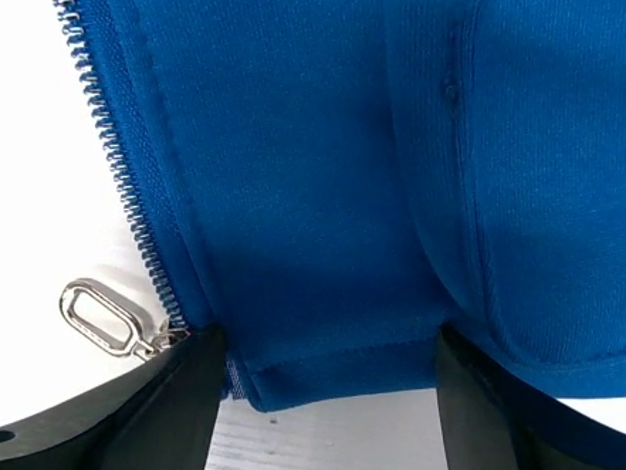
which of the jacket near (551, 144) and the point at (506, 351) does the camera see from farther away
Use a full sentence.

Between the jacket near (551, 144) and the point at (506, 351), the greater distance from the camera belongs to the point at (506, 351).

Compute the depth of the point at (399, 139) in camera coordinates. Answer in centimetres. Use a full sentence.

The distance between the lens and the point at (399, 139) is 12.4 centimetres.

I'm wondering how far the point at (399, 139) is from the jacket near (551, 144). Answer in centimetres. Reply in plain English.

Straight-line distance, the jacket near (551, 144) to the point at (399, 139): 3.3 centimetres.

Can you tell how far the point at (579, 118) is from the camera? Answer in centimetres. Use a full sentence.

Looking through the camera, the point at (579, 118) is about 11.7 centimetres away.

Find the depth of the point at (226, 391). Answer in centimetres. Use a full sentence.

The point at (226, 391) is at a depth of 15.3 centimetres.

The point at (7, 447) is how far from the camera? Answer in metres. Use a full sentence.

The z-distance from the camera to the point at (7, 447) is 0.069 metres.

